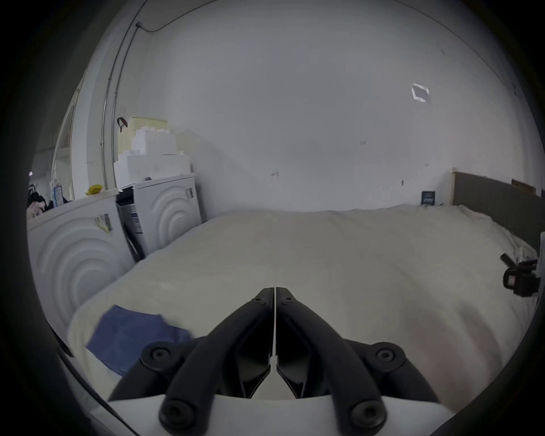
**Question:** If I'm looking through this camera, how far away is pixel (393, 270) in mm?
**Answer:** 372

**Question:** Is pixel (186, 278) out past 1000 millimeters from the camera? (Y/N)
**Answer:** N.

**Question:** Pixel (371, 199) and pixel (393, 270): distance in mm?
**Answer:** 827

**Question:** From the camera, how far is pixel (186, 152) in mm?
**Answer:** 1184

